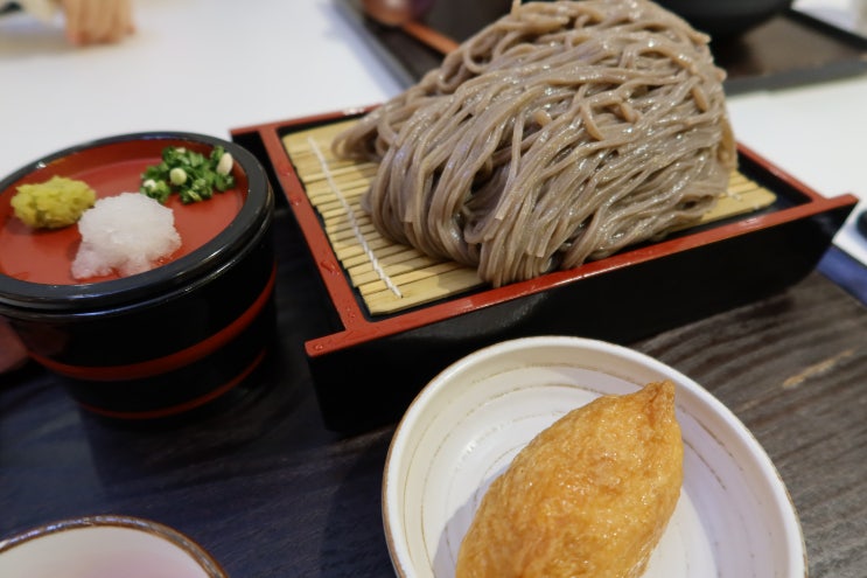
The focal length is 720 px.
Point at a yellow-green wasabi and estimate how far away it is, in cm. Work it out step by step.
Location: (53, 202)
Edges: (13, 208), (96, 196)
Apparent size = √((96 − 13)² + (208 − 196)²) = 84 px
Real size ≈ 2.6 cm
Distance from the camera = focal length × real size / apparent size = 720 × 2.6 / 84 = 22.3 cm
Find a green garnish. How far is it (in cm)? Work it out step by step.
Location: (188, 175)
Edges: (141, 181), (231, 168)
Apparent size = √((231 − 141)² + (181 − 168)²) = 91 px
Real size ≈ 3.0 cm
Distance from the camera = focal length × real size / apparent size = 720 × 3.0 / 91 = 23.7 cm
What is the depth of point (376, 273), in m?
0.242
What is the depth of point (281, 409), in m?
0.241
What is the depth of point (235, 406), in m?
0.241
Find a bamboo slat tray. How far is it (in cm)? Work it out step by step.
Location: (398, 260)
Edges: (324, 225), (769, 204)
Apparent size = √((769 − 324)² + (225 − 204)²) = 445 px
Real size ≈ 15.9 cm
Distance from the camera = focal length × real size / apparent size = 720 × 15.9 / 445 = 25.7 cm
